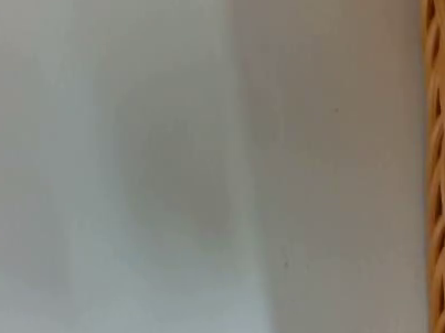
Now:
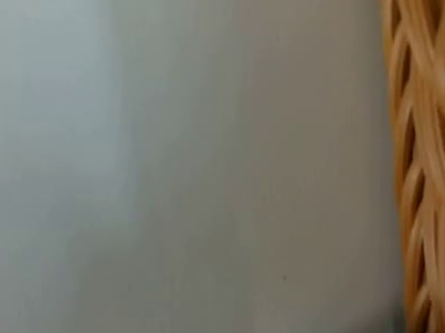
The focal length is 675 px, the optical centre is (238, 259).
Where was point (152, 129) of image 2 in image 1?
[248, 9]
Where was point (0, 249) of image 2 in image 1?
[144, 91]
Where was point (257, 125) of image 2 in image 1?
[325, 7]
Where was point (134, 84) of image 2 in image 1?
out of view
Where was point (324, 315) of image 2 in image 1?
[372, 156]
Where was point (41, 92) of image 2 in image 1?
out of view
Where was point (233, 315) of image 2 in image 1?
[303, 153]
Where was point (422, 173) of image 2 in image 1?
[436, 26]
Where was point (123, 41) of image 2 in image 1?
out of view
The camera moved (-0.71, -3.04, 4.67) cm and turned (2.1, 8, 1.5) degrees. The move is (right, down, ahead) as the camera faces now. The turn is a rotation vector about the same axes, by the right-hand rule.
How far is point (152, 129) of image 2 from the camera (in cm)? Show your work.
Match in image 1: (248, 9)
Lens distortion: small
Corrected for the turn = (248, 9) rotated by (-2.1, -8, -1.5) degrees = (148, 36)
Disparity in y = 36 - 129 = -93 px
Pixels from centre = 36 - 259 = -223 px
Depth = (focal length * move down - pixels from centre * move ahead) / disparity = (675 * (-3.04) - (-223) * 4.67) / (-93) = (-2052 - (-1041.41)) / (-93) = -1010.59 / (-93) = 10.9 cm
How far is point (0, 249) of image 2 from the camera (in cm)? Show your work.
Match in image 1: (144, 91)
Lens distortion: small
Corrected for the turn = (144, 91) rotated by (-2.1, -8, -1.5) degrees = (42, 116)
Disparity in y = 116 - 249 = -133 px
Pixels from centre = 116 - 259 = -143 px
Depth = (focal length * move down - pixels from centre * move ahead) / disparity = (675 * (-3.04) - (-143) * 4.67) / (-133) = (-2052 - (-667.81)) / (-133) = -1384.19 / (-133) = 10.4 cm
